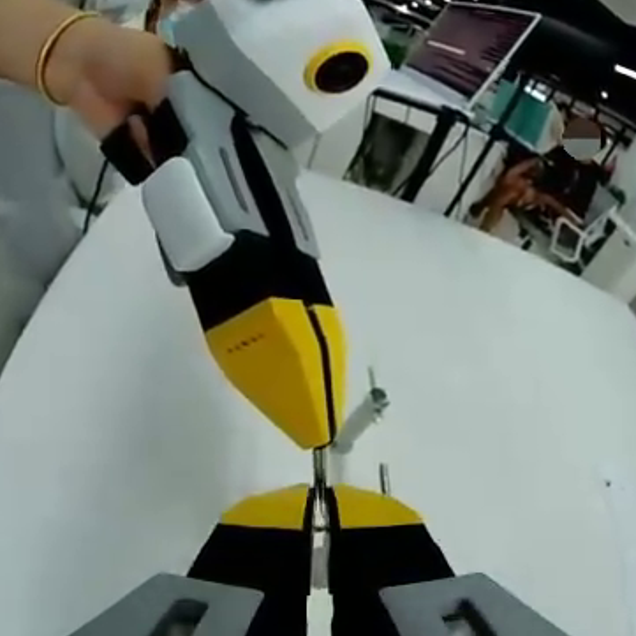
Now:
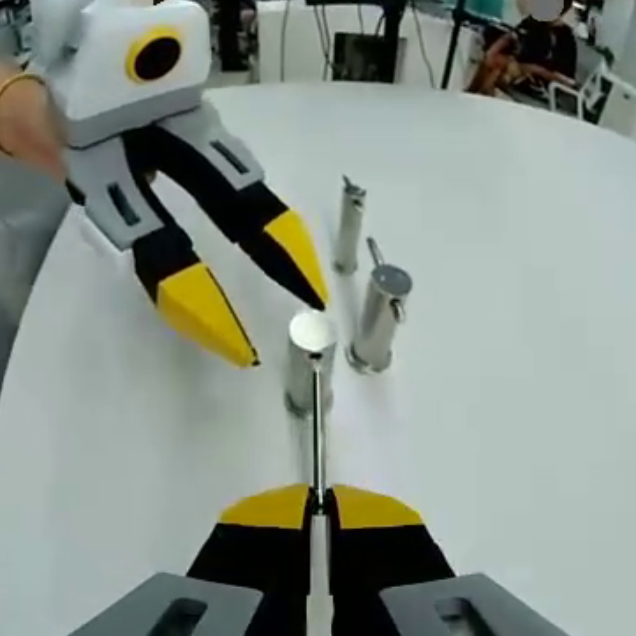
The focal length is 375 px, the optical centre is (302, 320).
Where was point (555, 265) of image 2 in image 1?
[526, 459]
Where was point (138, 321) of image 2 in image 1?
[128, 444]
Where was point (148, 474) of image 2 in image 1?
hidden
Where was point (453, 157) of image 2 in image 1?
[463, 320]
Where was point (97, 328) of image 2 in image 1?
[83, 435]
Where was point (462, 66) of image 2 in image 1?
[481, 180]
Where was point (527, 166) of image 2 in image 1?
[527, 339]
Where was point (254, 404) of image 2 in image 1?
hidden
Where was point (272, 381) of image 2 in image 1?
hidden
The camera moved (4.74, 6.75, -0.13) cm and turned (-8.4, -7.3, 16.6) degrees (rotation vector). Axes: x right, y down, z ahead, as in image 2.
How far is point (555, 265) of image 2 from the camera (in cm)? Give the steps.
Match in image 1: (526, 459)
Lens distortion: too large to triangulate
Estimated depth ≈ 26.9 cm
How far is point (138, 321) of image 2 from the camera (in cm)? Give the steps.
Match in image 1: (128, 444)
Lens distortion: too large to triangulate
Estimated depth ≈ 22.5 cm
